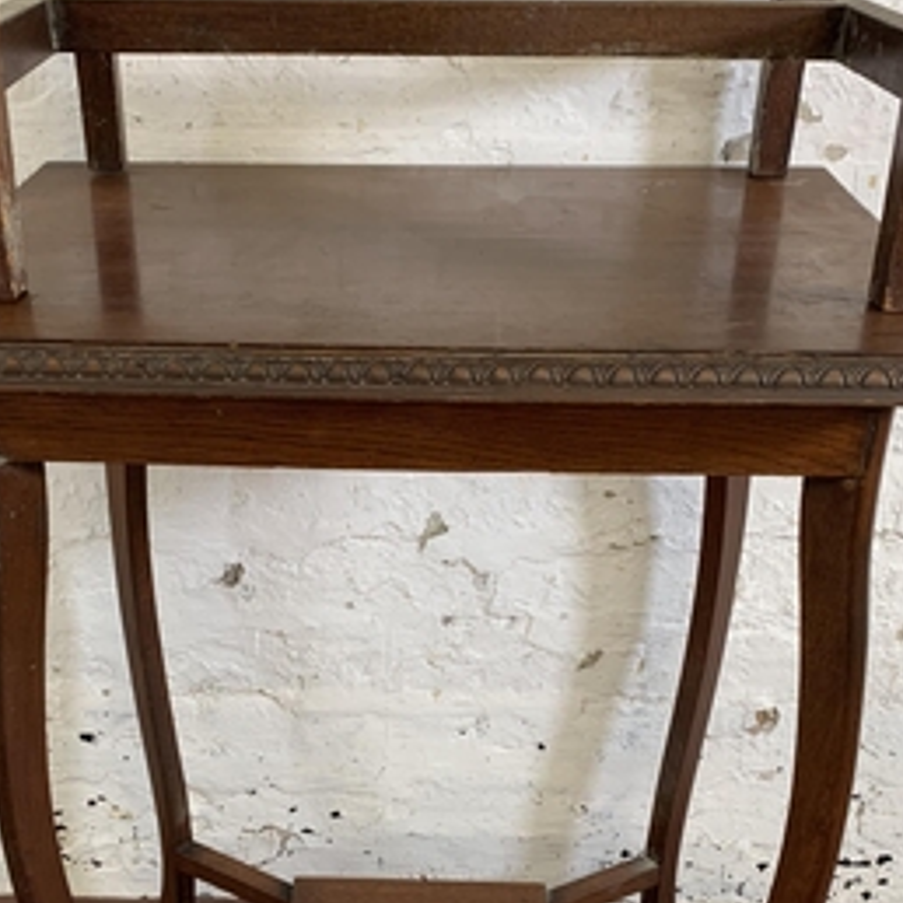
[INFO] Distance (the horizontal wooden rail at (456, 29), the curved wooden leg at (33, 796)): 0.57 m.
[INFO] object length the horizontal wooden rail at (456, 29): 0.50 m.
[INFO] 3D distance between the table apron at (435, 435) and the table top at (428, 292): 0.09 m.
[INFO] depth to the table apron: 1.41 m.
